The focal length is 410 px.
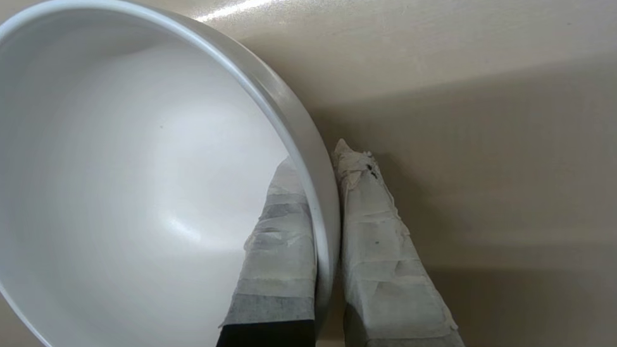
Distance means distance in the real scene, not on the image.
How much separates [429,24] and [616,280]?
0.099 m

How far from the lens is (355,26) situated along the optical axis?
13.3 centimetres

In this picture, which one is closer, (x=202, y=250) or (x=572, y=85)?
(x=572, y=85)

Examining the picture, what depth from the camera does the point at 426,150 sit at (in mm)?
137

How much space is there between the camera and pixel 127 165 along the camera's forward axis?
6.31 inches

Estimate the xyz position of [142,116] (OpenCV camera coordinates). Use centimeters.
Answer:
(-6.4, -2.2, 15.4)

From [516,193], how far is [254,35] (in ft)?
0.336

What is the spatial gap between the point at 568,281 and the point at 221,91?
13.5 centimetres

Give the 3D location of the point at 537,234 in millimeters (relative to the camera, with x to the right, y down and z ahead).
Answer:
(74, 20, 134)

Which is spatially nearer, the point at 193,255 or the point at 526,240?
the point at 526,240

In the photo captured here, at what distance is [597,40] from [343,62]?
0.071 metres

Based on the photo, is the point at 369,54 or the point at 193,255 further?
the point at 193,255

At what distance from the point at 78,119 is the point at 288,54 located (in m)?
0.079

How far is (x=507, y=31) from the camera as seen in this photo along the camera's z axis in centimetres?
12.0

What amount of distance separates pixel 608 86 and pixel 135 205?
0.167m

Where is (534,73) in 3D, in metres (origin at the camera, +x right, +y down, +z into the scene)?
(0.065, -0.029, 0.121)

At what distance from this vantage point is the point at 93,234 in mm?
157

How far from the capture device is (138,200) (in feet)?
0.543

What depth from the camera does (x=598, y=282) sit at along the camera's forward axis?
0.433ft

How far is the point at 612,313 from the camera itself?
0.133 meters

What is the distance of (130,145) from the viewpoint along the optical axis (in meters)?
0.158
